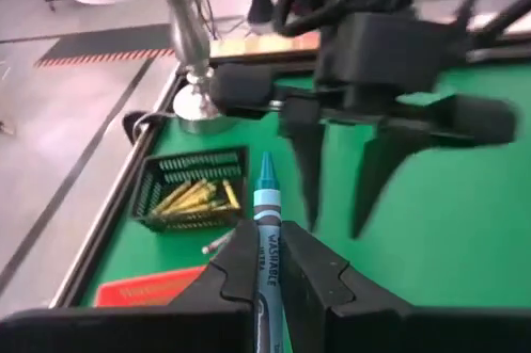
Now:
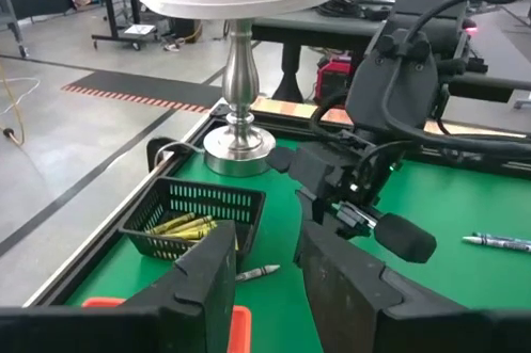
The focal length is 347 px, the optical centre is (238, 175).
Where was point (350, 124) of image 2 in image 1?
[316, 47]
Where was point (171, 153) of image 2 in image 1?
[146, 124]
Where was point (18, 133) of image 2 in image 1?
[8, 124]
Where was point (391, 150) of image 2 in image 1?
moved
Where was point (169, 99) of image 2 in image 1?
[143, 49]
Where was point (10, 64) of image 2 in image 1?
out of view
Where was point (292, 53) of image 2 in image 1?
out of view
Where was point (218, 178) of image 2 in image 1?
[198, 139]
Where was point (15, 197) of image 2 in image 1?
[28, 186]
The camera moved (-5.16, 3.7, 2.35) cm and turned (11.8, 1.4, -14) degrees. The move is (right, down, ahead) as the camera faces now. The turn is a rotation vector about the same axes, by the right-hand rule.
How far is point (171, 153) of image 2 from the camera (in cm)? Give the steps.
Same point in image 1: (146, 124)
Lens distortion: small
Corrected for the turn = (146, 124) rotated by (-11.8, -1.4, 14) degrees = (145, 173)
Parallax in x = 145 - 171 = -26 px
Pixels from centre = 145 - 238 = -93 px
Depth = (focal length × move right - pixels from centre × move ahead) / parallax = (347 × (-5.16) - (-93) × 2.35) / (-26) = (-1790.52 - (-218.55)) / (-26) = -1571.97 / (-26) = 60.5 cm
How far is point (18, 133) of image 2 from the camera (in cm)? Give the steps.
Same point in image 1: (8, 124)
Lens distortion: small
Corrected for the turn = (8, 124) rotated by (-11.8, -1.4, 14) degrees = (12, 140)
Parallax in y = 140 - 133 = 7 px, too small to triangulate
Estimated depth ≈ 243.3 cm
